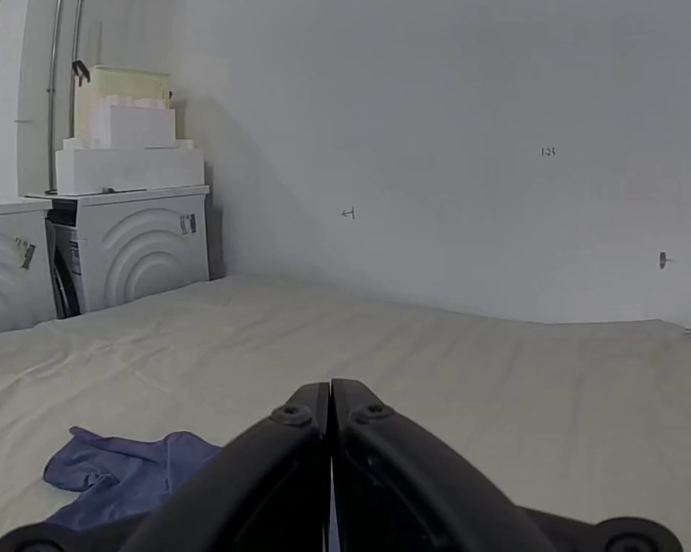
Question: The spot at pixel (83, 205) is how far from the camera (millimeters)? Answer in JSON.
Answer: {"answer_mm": 1124}

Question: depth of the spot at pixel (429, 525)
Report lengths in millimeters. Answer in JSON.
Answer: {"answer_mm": 63}

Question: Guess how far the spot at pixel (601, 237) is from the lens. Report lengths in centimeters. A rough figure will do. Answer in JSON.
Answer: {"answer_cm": 99}

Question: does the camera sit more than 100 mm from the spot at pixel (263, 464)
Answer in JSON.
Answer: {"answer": false}

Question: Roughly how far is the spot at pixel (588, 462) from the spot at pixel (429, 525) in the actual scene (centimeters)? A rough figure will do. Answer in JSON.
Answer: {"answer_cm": 60}

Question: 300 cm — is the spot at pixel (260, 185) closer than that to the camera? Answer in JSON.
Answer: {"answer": true}

